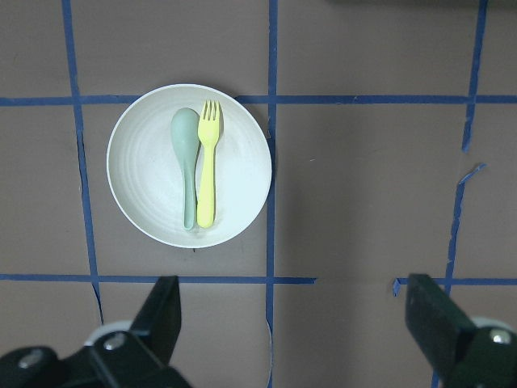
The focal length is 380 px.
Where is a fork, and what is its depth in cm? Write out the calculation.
Pixel: (206, 174)
Edge pixels: (202, 227), (212, 100)
Apparent span = √((212 - 202)² + (227 - 100)²) = 127 px
Real span ≈ 15.6 cm
Depth = focal length · real span / apparent span = 380 · 15.6 / 127 = 46.7 cm
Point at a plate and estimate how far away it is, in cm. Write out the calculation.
Pixel: (143, 174)
Edge pixels: (107, 166), (271, 166)
Apparent span = 271 - 107 = 164 px
Real span ≈ 19.6 cm
Depth = focal length · real span / apparent span = 380 · 19.6 / 164 = 45.4 cm
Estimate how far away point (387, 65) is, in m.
0.44
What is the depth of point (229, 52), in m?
0.45
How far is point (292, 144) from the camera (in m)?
0.47
